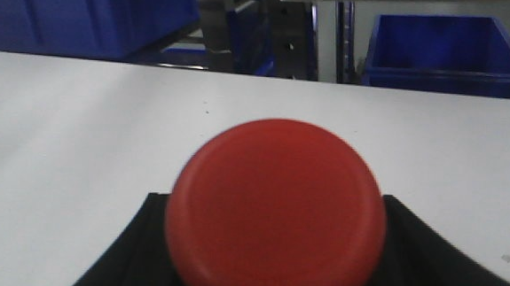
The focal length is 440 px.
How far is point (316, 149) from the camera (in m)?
0.094
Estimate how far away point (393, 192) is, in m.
0.304
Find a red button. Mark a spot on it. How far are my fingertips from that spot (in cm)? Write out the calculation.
Where the fingertips would meet: at (271, 219), depth ≈ 12.0 cm
Red button: at (276, 220), depth ≈ 7.9 cm
Forward = object depth - fingertip depth = 7.9 - 12.0 = -4.1 cm
Right of the fingertips ≈ 0.1 cm
Down from the fingertips ≈ -1.0 cm
Total distance = √(forward² + right² + down²) = √((-4.1)² + 0.1² + (-1.0)²) = 4.2 cm
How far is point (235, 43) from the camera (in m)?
0.588
